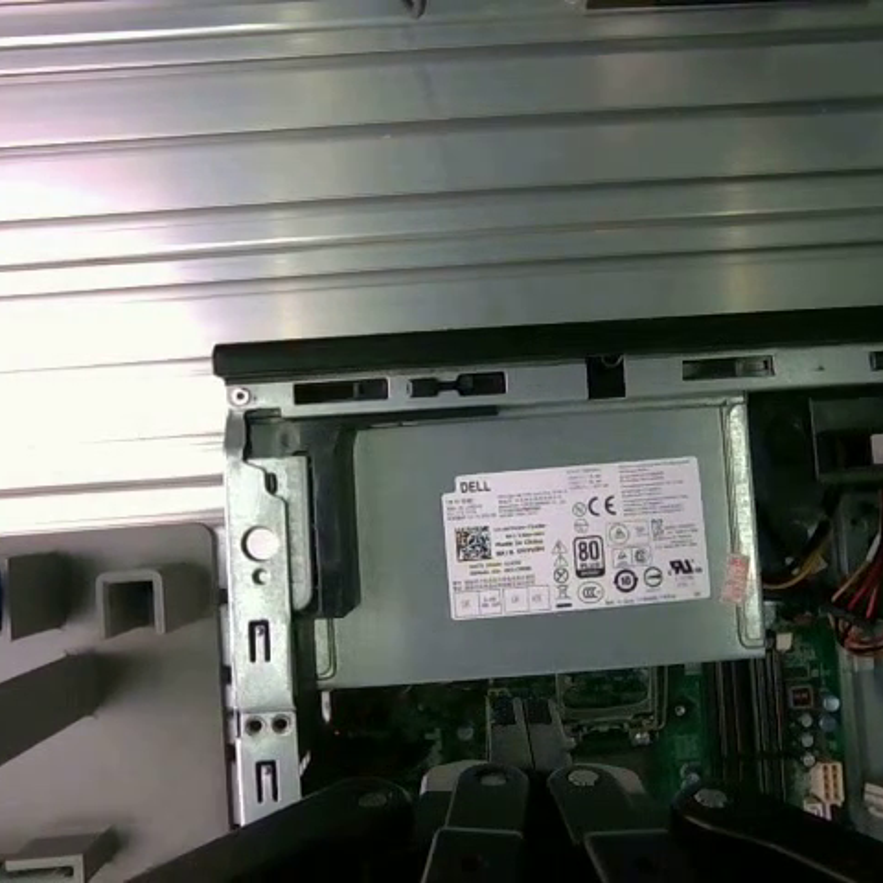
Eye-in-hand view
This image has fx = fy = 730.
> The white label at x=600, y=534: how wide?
4.2 centimetres
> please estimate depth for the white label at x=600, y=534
21.7 centimetres
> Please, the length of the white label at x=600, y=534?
7.7 centimetres
